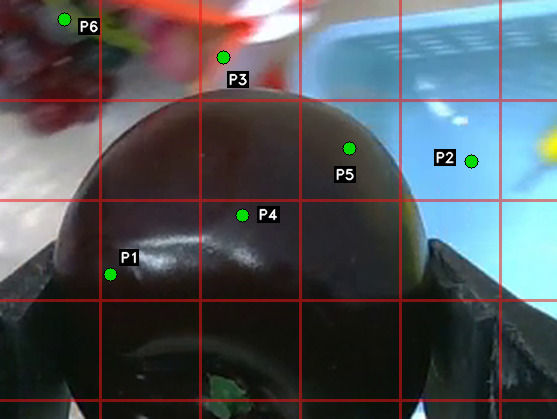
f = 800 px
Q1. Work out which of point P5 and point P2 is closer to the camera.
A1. Point P5

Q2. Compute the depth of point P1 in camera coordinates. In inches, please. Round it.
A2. 4 inches

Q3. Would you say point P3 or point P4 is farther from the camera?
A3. Point P3

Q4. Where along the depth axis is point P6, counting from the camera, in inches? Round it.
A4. 11 inches

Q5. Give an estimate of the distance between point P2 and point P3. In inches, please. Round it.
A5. 6 inches

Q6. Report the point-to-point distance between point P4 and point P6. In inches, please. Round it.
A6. 8 inches

